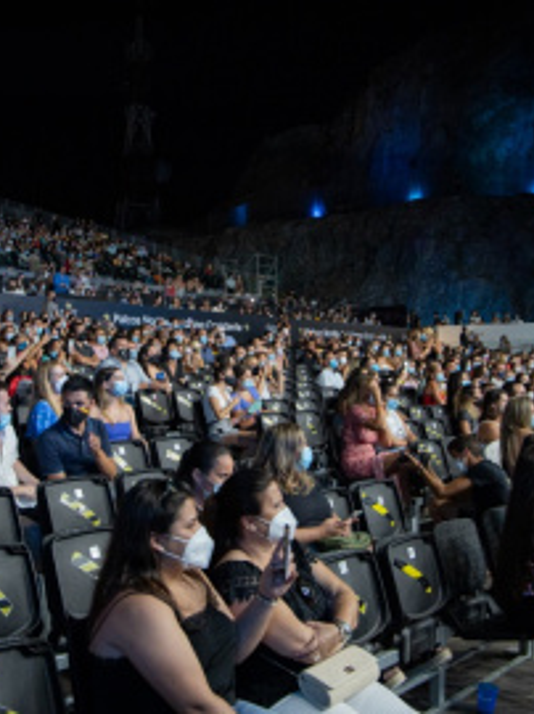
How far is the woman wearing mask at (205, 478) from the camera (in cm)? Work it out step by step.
Opposite edges: (226, 445), (185, 489)
True span: about 28.0 cm
Apparent span = sqrt((226 - 185)^2 + (489 - 445)^2) = 60 px
Focal length: about 840 px
Depth = focal length * true span / apparent span = 840 * 28.0 / 60 = 392.0 cm
